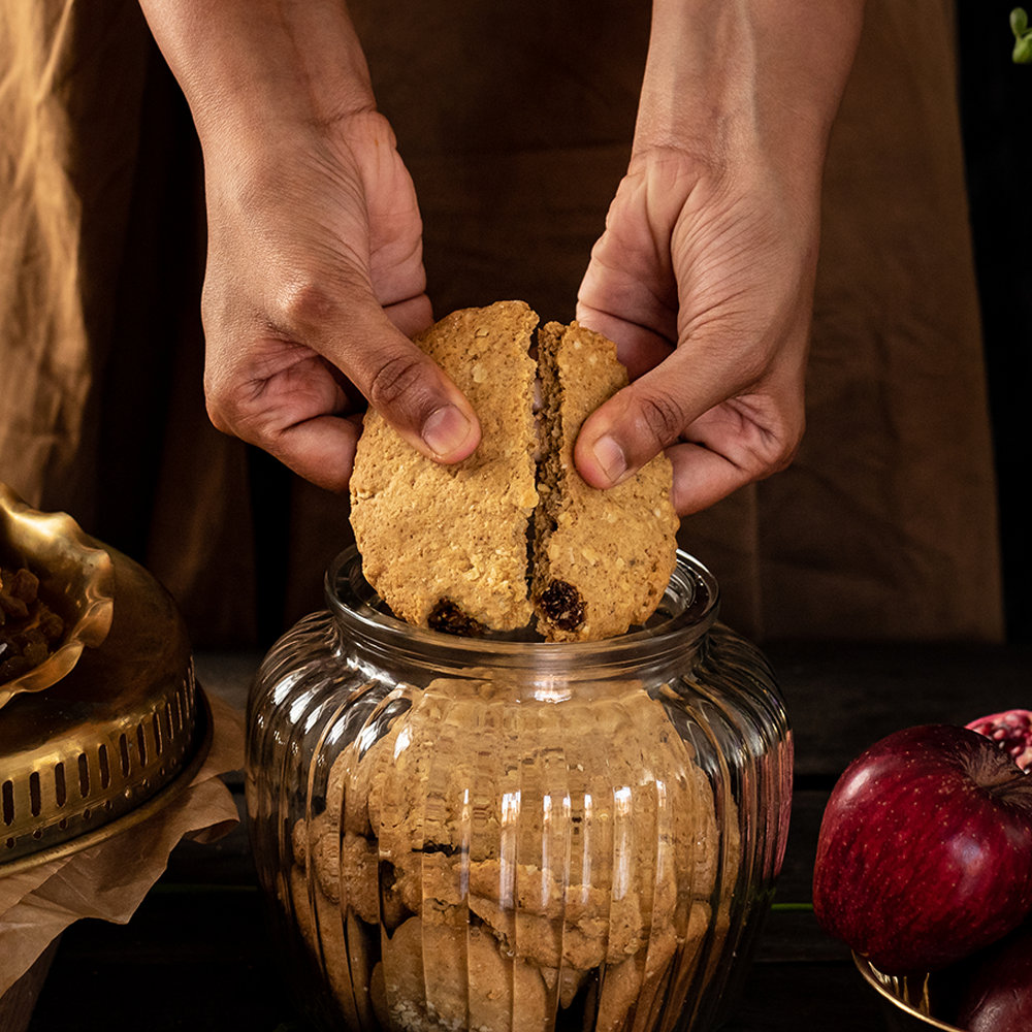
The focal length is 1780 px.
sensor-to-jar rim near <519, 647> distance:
498 mm
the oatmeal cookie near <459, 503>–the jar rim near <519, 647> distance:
49 mm
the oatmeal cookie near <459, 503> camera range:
520 mm
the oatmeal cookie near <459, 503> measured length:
95 mm
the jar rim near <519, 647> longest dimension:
110 mm
